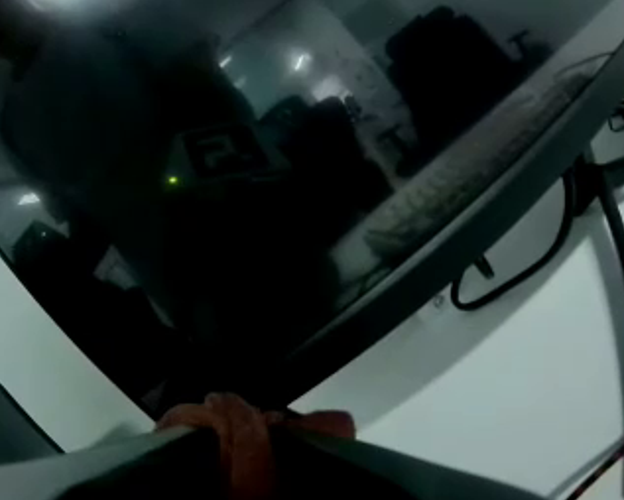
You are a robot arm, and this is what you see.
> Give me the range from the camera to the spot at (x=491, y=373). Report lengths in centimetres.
17.2 centimetres
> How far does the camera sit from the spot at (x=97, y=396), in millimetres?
460 millimetres
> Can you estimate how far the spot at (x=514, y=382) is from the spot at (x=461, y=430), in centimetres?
4.1 centimetres
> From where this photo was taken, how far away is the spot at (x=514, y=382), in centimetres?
15.4 centimetres
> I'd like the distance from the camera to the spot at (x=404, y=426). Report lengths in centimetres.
18.0 centimetres
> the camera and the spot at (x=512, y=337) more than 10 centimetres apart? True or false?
true
